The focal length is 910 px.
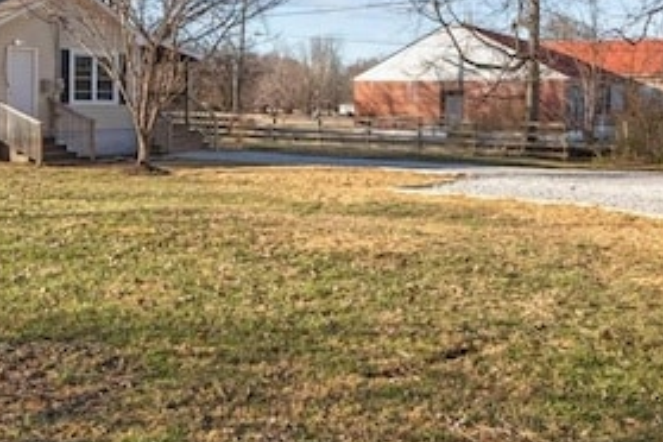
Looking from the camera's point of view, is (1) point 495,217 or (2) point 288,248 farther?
(1) point 495,217

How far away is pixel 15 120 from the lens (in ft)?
58.1

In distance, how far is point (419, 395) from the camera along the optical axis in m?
4.50

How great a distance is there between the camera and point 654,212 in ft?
39.0

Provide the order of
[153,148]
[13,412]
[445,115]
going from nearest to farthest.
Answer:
[13,412]
[153,148]
[445,115]

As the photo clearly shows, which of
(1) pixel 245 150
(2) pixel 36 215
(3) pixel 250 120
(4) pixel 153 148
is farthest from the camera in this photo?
(3) pixel 250 120

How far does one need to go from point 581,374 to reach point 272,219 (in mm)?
5667

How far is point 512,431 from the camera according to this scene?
4.10 meters

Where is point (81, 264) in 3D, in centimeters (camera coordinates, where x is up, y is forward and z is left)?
(-34, 715, 196)

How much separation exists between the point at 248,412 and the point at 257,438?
0.97 ft

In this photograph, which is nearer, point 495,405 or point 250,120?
point 495,405

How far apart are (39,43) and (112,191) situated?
800cm

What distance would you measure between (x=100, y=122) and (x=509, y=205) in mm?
11205

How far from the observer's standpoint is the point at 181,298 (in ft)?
20.3

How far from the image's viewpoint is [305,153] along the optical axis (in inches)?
994

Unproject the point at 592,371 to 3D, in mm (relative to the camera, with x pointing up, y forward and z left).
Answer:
(-794, 4945, -1385)

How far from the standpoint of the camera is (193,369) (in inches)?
185

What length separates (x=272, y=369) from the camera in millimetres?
4767

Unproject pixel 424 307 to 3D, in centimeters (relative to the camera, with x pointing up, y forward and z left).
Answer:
(-58, 621, -62)

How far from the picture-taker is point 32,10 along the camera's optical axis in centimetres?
1826

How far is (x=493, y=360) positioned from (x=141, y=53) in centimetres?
1328

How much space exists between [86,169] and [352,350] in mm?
12358

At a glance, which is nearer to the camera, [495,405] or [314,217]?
[495,405]
